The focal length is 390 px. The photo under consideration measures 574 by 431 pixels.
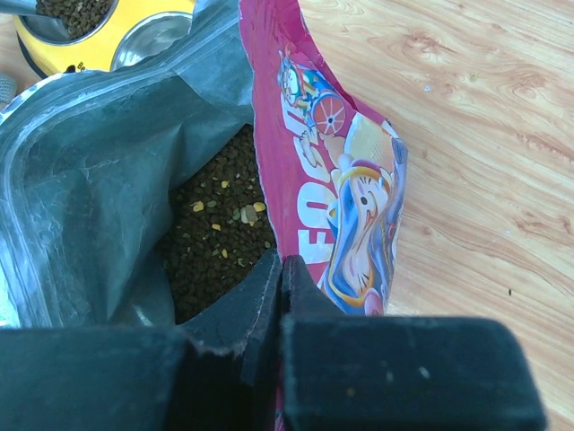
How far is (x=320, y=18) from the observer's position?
44.1 cm

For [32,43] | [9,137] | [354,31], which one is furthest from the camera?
[32,43]

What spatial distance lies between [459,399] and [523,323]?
1.453 feet

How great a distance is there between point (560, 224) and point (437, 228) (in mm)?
124

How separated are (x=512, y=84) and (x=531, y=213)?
0.139 meters

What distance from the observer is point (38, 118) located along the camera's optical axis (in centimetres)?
17.8

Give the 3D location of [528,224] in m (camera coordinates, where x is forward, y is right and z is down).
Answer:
(0.394, 0.255, 0.010)

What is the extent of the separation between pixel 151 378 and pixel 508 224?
1.445 ft

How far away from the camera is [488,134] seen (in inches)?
15.92

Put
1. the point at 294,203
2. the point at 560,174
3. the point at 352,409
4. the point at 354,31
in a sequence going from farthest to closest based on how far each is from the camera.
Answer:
1. the point at 354,31
2. the point at 560,174
3. the point at 294,203
4. the point at 352,409

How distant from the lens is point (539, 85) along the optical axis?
1.301ft

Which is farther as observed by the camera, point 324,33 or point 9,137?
point 324,33

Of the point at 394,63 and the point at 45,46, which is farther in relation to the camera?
the point at 45,46

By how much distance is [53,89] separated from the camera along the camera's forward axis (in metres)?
0.178

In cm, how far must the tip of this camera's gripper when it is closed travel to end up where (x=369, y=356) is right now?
11.8

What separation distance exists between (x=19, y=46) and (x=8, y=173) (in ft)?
1.498

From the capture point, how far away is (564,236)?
38.8 centimetres

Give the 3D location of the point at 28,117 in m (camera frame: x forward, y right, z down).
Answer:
(0.176, -0.117, -0.044)

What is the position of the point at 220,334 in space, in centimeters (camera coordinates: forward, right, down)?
(7.5, -1.3, 2.3)

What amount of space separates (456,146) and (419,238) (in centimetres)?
10.7

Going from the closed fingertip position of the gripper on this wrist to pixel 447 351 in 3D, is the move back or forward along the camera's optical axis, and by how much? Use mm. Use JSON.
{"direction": "back", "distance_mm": 118}

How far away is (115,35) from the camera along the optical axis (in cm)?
43.6

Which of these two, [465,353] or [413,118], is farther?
[413,118]

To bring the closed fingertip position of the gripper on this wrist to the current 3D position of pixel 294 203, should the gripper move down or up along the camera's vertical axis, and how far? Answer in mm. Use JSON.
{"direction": "up", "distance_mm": 22}

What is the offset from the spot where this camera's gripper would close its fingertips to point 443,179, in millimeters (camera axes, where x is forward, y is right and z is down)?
(262, 171, -57)

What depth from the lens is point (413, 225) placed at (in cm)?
41.5

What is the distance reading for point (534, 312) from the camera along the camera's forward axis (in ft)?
1.281
